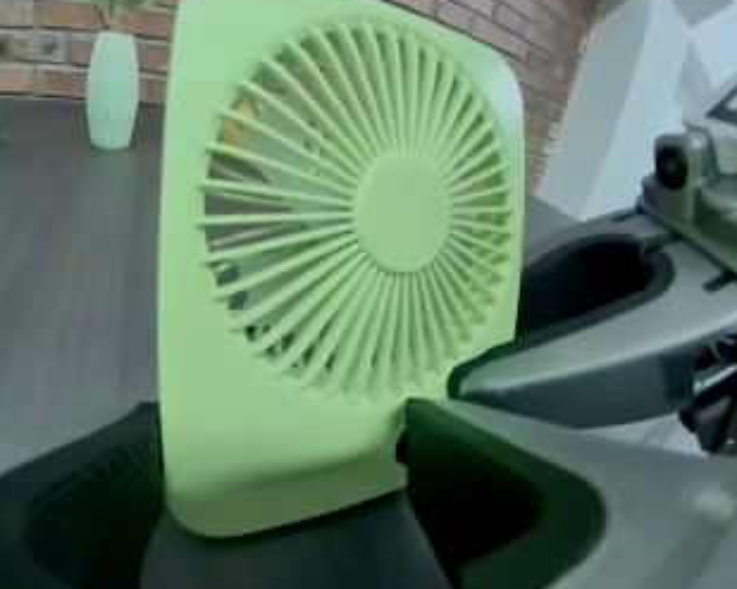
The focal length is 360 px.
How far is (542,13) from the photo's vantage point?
822mm

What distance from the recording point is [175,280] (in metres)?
0.07

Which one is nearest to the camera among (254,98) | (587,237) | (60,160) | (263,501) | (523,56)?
(254,98)

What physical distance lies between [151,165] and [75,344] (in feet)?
0.82

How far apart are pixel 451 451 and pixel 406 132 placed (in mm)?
80

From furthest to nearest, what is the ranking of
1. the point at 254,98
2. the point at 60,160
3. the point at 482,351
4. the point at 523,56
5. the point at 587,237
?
the point at 523,56 > the point at 60,160 > the point at 587,237 > the point at 482,351 > the point at 254,98

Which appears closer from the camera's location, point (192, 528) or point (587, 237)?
point (192, 528)

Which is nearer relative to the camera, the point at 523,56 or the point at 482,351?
the point at 482,351

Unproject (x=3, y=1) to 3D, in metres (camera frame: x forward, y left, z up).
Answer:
(0.267, 0.572, 0.456)

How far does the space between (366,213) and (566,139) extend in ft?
4.41

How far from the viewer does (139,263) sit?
0.18 metres

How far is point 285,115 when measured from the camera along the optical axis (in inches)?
2.83

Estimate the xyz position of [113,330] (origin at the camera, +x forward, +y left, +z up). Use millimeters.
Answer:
(141, 115, -21)

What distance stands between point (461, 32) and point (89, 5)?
0.81 metres

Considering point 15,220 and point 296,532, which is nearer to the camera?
point 296,532

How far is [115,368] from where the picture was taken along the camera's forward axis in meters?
0.13

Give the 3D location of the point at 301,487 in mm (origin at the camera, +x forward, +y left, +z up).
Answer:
(96, 17, -54)

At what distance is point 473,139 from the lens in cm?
10.1

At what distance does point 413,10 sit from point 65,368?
87.8 cm

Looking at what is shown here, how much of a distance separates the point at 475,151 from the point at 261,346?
0.268 feet

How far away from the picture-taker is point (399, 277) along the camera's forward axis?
9.8 cm

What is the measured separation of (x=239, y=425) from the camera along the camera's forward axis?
81mm

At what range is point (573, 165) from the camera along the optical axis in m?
1.13
